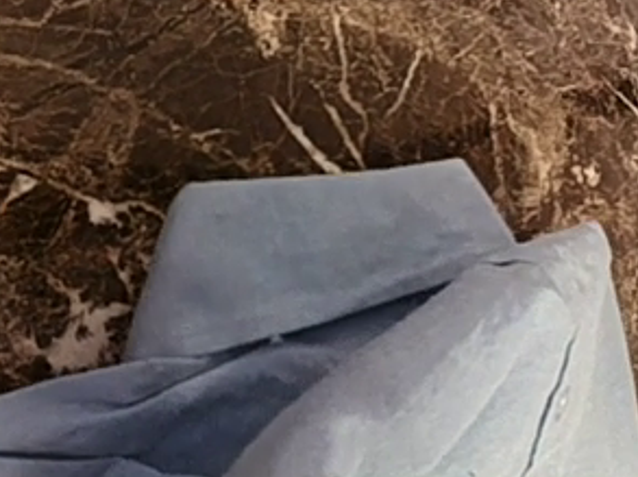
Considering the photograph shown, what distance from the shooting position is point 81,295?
18.3cm

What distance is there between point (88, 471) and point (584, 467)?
0.636 ft

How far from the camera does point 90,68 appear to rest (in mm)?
190

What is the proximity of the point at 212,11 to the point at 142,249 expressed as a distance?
76 millimetres

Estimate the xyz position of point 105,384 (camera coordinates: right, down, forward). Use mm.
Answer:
(-49, 35, 169)

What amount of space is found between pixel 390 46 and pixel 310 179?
0.252ft

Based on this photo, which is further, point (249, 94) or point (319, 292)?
point (249, 94)

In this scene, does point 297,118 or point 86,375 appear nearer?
point 86,375

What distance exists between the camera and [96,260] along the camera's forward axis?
0.187 metres

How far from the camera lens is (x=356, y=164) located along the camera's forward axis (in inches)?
9.82

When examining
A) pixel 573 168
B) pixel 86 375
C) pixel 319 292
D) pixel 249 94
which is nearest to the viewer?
pixel 86 375

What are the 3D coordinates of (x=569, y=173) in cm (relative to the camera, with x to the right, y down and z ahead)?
(11.8, -2.9, 33.9)

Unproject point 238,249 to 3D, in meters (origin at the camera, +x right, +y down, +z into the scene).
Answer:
(-0.021, 0.003, 0.195)

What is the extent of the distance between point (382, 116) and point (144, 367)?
13.0cm

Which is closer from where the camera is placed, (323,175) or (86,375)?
(86,375)

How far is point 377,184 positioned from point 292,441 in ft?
0.461

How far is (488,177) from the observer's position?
0.296 metres

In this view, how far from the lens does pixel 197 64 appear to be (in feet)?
0.698

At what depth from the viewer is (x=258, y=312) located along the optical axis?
0.190m

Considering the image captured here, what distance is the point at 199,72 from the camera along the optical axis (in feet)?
0.697

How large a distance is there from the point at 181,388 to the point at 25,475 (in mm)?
43

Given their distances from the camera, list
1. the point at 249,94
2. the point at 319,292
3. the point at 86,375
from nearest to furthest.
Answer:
the point at 86,375 < the point at 319,292 < the point at 249,94

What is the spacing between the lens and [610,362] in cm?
29.4
